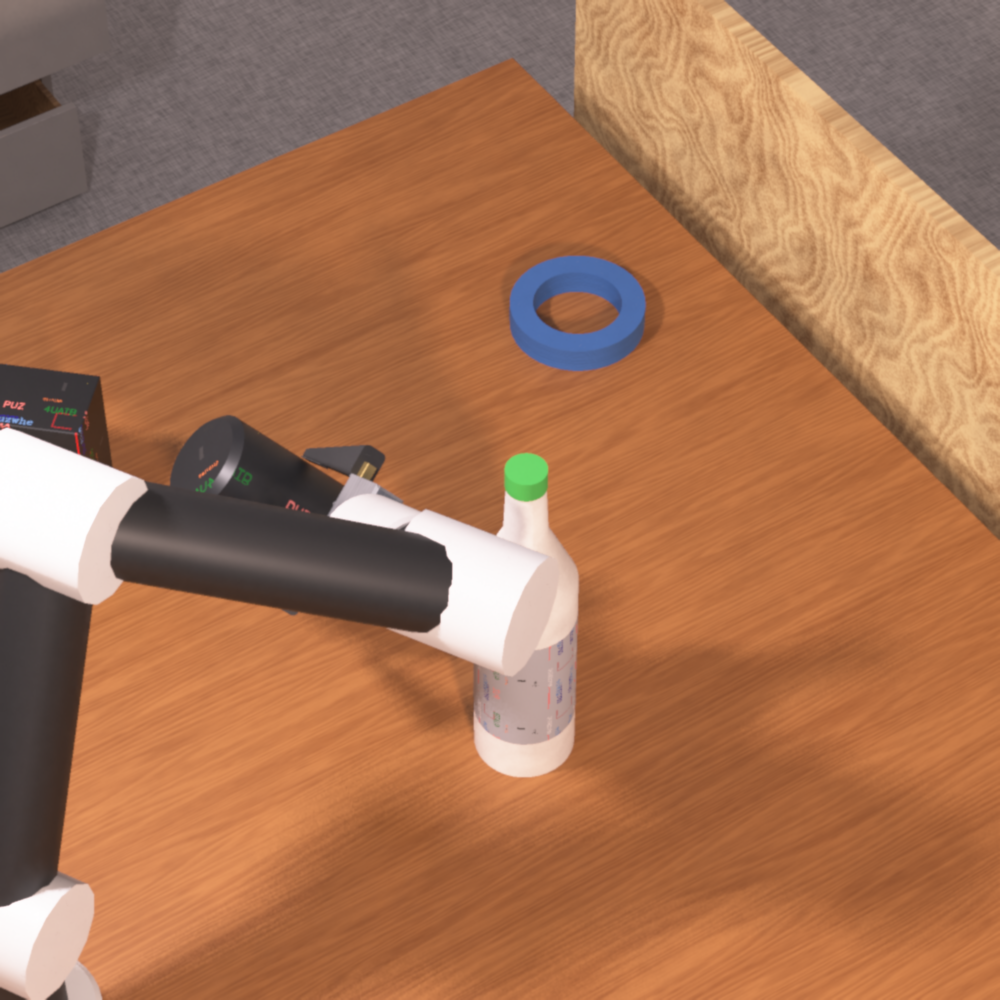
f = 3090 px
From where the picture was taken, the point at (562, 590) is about 7.2 feet away.
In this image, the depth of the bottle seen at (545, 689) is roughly 7.4 feet.
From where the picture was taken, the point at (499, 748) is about 7.6 feet away.
